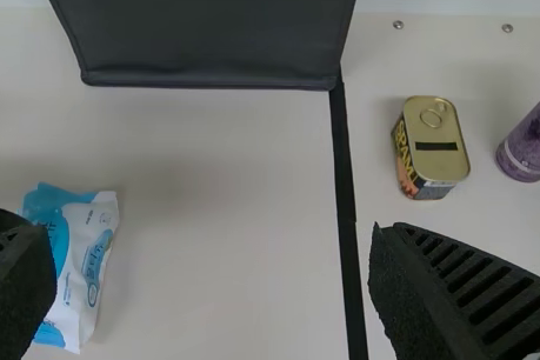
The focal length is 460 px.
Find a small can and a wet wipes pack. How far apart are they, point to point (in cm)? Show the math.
Small can: pixel (426, 137), depth ≈ 46.4 cm
Wet wipes pack: pixel (81, 222), depth ≈ 41.4 cm
Offset in the image plane ≈ 34.0 cm
Depth offset = 46.4 - 41.4 = 5.0 cm
Straight-line distance = √(offset in the image plane² + depth offset²) = √(34.0² + 5.0²) = 34.4 cm
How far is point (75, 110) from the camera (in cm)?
52.3
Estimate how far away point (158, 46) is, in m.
0.491
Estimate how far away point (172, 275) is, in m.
0.443
